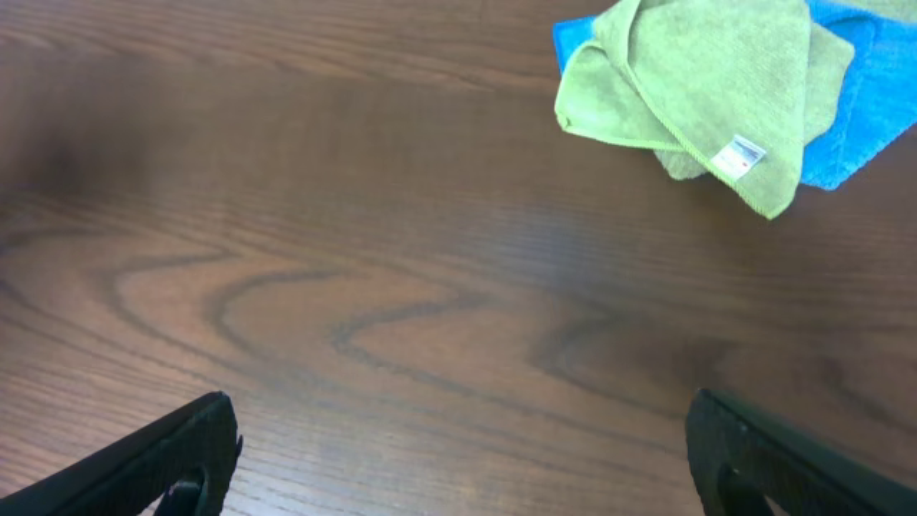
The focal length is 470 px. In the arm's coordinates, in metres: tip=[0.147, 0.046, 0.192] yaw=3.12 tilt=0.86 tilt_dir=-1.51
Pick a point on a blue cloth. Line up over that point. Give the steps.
Blue cloth: pixel (860, 116)
Going straight down, the gripper lands at: (489, 455)
Error right in the image ≈ 0.262 m
Error up in the image ≈ 0.215 m
Image right, in the arm's axes = (cos(yaw), sin(yaw)) = (cos(3.12), sin(3.12)) = (-1.000, 0.022)
Image up, in the arm's axes = (-sin(yaw), cos(yaw)) = (-0.022, -1.000)
Move = error right × image right + error up × image up = 0.262 × (-1.000, 0.022) + 0.215 × (-0.022, -1.000) = (-0.267, -0.209) m
Goal = tip + move = (0.147, 0.046) + (-0.267, -0.209) = (-0.120, -0.163) m
Length of the move = √((-0.267)² + (-0.209)²) = 0.339 m
Lined up before the move (within 0.02 m)? 0.339 ≥ 0.02, so no
